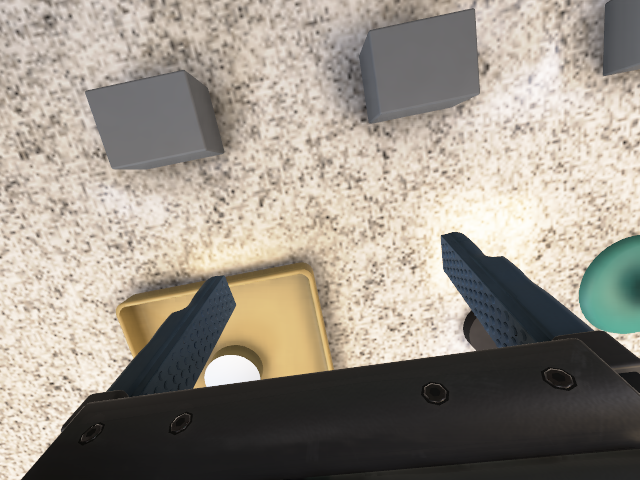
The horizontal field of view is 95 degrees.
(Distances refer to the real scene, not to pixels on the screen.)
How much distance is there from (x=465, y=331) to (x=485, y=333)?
19 mm

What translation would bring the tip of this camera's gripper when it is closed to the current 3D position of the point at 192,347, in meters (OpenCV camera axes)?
(-0.056, 0.026, -0.036)

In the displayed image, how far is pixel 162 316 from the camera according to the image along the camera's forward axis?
12.47 inches

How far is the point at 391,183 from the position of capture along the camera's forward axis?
0.292m

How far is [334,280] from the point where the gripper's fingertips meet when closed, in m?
0.165

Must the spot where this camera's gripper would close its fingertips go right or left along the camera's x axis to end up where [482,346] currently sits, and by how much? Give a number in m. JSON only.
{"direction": "right", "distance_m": 0.172}

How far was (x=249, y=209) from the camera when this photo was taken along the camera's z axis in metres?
0.295

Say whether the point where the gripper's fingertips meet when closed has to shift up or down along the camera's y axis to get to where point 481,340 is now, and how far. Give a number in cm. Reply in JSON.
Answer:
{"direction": "down", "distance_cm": 9.3}

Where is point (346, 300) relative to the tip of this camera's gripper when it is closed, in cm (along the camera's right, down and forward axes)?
(2.3, 5.0, 16.9)

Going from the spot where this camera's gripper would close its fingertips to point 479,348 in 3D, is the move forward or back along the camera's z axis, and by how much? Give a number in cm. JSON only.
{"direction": "forward", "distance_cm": 16.9}

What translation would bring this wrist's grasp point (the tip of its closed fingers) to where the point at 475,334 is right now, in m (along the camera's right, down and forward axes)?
(0.163, 0.086, 0.165)

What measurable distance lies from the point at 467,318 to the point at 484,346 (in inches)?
1.35

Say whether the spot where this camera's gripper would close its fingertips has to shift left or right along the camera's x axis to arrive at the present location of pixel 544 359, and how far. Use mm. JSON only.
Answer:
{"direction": "right", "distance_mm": 36}

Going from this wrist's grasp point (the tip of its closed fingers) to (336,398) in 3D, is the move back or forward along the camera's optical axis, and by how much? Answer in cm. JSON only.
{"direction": "back", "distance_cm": 9.5}

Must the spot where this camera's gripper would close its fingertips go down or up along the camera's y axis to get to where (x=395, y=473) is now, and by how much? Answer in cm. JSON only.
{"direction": "down", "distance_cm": 1.8}

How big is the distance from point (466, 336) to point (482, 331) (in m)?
0.018

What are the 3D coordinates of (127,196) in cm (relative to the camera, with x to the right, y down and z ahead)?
(-19.1, -4.3, 29.0)

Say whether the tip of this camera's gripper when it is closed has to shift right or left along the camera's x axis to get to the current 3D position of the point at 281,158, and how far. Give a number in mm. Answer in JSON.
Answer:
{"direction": "left", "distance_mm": 43}

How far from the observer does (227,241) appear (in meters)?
0.303

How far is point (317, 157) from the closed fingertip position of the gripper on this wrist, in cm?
16.5
